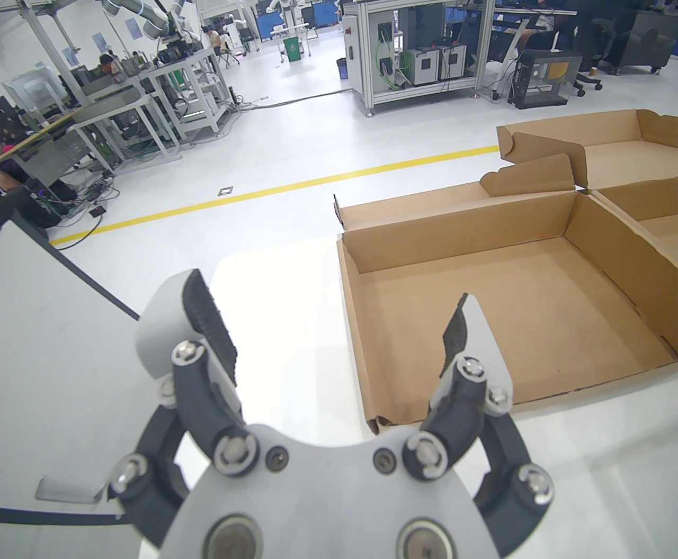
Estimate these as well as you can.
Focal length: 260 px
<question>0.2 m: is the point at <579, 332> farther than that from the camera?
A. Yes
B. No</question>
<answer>A. Yes</answer>
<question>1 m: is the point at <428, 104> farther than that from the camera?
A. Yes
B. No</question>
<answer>A. Yes</answer>
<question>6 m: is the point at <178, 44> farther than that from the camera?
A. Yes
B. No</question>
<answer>B. No</answer>
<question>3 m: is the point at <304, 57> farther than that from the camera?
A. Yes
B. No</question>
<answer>A. Yes</answer>
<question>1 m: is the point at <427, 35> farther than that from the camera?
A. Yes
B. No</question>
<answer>A. Yes</answer>
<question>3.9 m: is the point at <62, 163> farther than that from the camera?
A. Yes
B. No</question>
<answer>B. No</answer>
